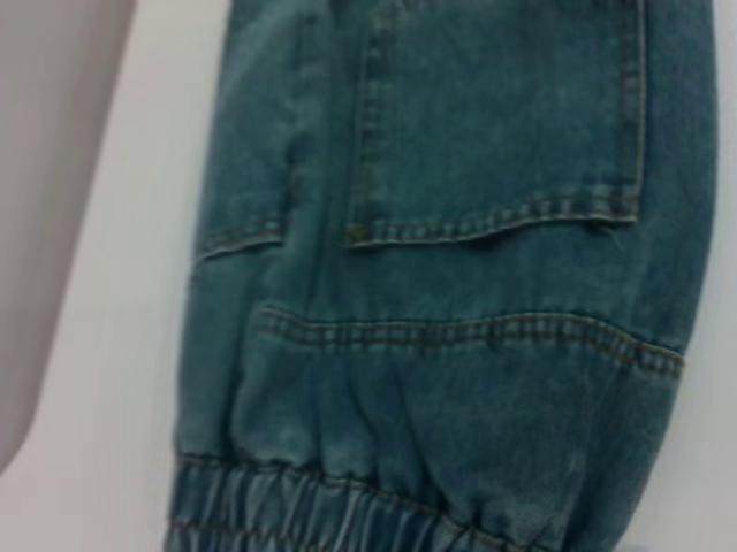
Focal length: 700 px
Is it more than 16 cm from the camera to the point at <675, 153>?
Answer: yes
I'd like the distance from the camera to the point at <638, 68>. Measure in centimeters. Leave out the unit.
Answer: 25.1
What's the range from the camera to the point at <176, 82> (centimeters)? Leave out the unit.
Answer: 35.7
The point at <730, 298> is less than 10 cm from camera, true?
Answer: no
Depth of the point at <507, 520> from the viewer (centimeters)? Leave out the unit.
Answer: 21.4
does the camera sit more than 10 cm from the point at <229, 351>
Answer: yes
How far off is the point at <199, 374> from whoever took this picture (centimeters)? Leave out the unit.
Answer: 25.8
